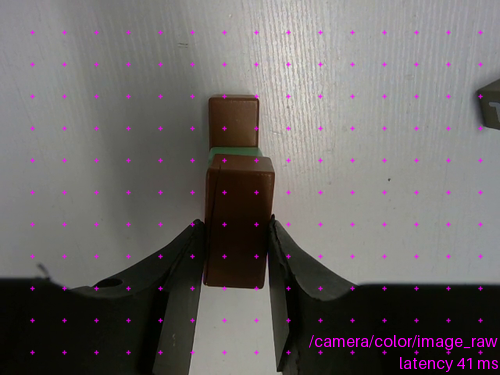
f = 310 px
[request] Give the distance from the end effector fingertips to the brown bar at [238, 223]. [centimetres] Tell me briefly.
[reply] roughly 1.4 centimetres
